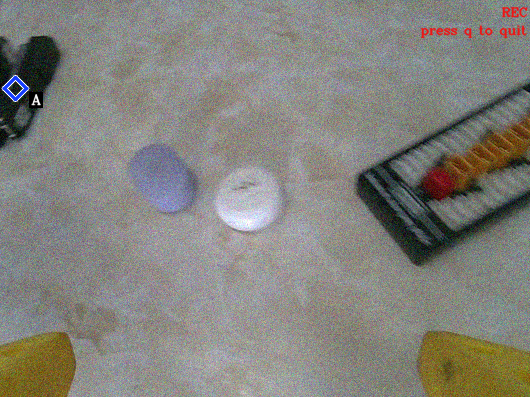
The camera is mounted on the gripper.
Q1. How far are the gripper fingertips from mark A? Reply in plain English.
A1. Mark A is 40.3 centimetres away.

